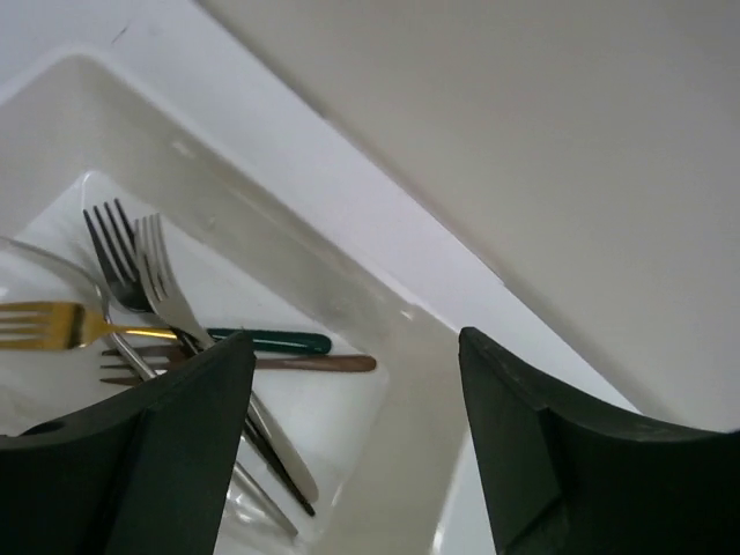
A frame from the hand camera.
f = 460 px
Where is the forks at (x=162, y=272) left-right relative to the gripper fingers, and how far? left: 11.1 centimeters
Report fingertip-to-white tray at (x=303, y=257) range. 11.6 centimeters
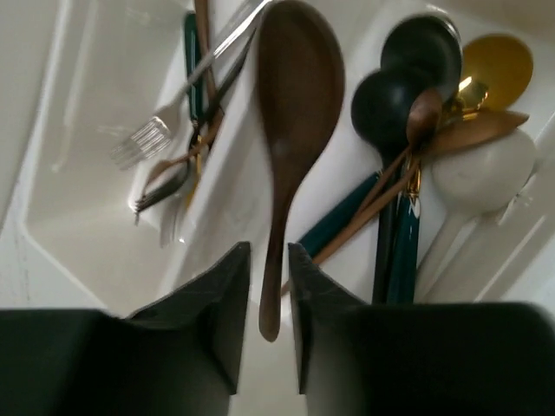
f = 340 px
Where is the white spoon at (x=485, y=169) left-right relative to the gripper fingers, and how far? right: 10.4 centimeters
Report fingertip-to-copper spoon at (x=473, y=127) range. 11.3 centimeters
